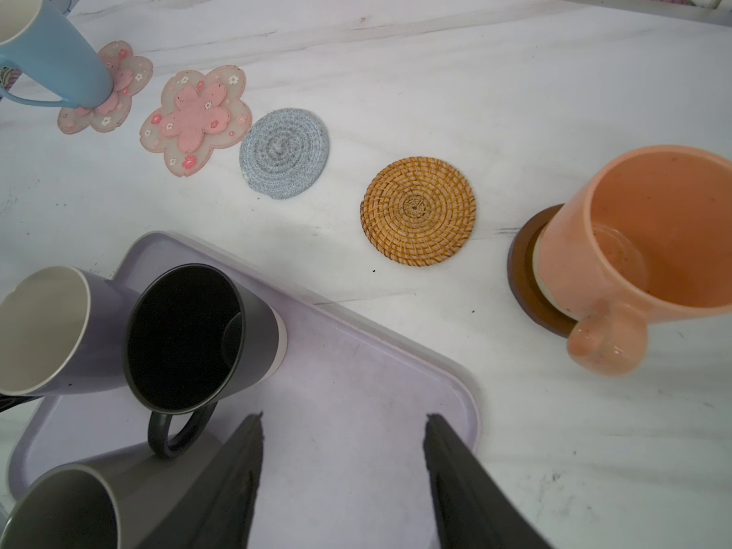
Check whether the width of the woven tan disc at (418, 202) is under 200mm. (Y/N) Y
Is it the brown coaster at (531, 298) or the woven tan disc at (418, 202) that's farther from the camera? woven tan disc
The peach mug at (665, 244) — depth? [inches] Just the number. 8.5
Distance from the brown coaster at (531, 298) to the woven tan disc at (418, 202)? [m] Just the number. 0.125
